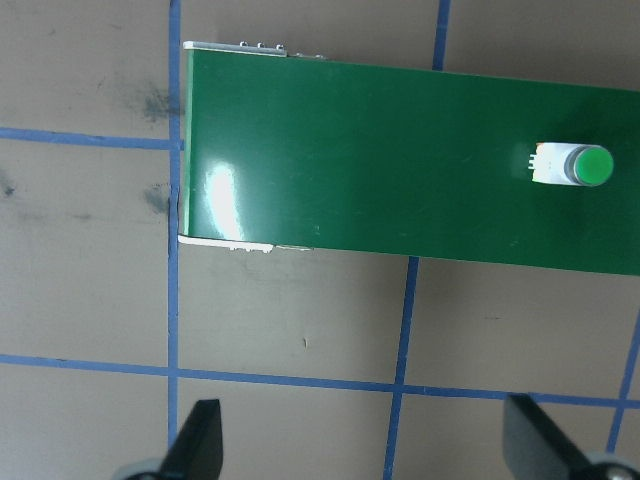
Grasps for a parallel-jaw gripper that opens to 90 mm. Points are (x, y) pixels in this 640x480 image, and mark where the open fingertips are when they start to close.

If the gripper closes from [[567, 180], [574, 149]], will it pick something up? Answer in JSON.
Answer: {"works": false, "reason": "too_narrow"}

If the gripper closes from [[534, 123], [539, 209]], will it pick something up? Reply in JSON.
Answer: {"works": false, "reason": "slips"}

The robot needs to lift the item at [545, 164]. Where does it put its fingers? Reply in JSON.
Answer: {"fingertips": [[566, 193], [571, 132]]}

